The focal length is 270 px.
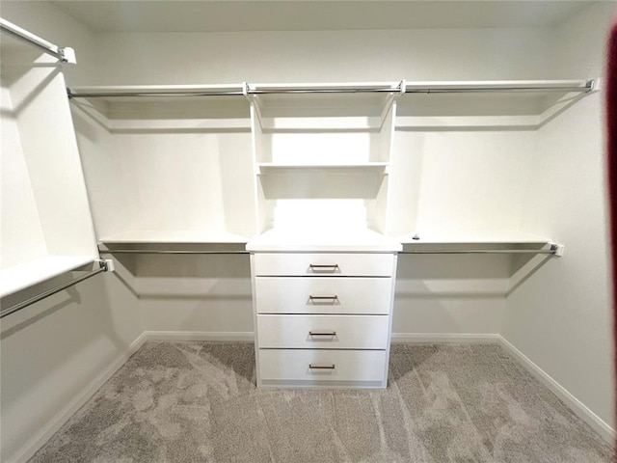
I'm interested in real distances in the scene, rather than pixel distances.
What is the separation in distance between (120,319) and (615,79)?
8.16ft

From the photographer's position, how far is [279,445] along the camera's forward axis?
1.37 m

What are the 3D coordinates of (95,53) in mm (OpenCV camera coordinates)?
(-1368, -1145, 1721)

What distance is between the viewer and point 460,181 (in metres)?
1.89

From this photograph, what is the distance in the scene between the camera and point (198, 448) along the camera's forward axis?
135cm

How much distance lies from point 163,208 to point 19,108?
86 cm

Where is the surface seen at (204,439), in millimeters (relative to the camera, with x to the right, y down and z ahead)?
(-540, 1083, 1394)

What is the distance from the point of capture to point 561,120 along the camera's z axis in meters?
1.61

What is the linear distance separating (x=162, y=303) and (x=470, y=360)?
2389mm

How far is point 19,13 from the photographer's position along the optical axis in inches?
51.0

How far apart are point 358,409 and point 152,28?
2.66 m

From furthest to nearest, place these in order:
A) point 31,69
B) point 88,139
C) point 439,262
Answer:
point 439,262 > point 88,139 > point 31,69

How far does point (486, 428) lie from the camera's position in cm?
145

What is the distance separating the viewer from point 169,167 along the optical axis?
1904 mm

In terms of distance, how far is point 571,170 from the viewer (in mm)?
1548

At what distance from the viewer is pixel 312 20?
5.34 feet

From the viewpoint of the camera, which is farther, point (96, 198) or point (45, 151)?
point (96, 198)

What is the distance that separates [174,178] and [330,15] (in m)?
1.45

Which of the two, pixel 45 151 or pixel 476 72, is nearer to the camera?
pixel 45 151

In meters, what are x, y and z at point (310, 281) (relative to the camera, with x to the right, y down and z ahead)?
(0.01, 0.29, 1.54)

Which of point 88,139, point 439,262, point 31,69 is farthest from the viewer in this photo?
point 439,262

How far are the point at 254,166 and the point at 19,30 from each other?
1044 mm
